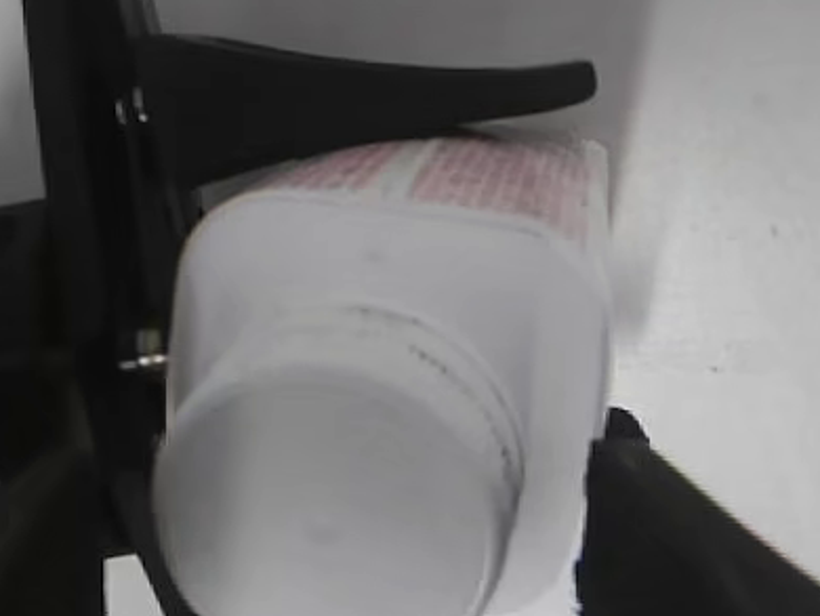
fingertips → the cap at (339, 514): 1.7 centimeters
